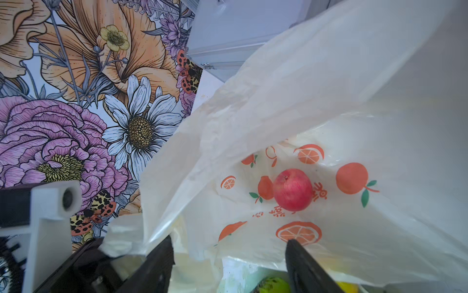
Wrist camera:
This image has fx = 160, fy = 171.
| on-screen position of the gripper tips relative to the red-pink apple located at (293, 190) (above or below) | below |
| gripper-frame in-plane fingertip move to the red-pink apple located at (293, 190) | 98 millimeters right / 66 millimeters down |
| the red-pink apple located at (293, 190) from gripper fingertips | 179 millimeters |
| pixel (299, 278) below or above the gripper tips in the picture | below |
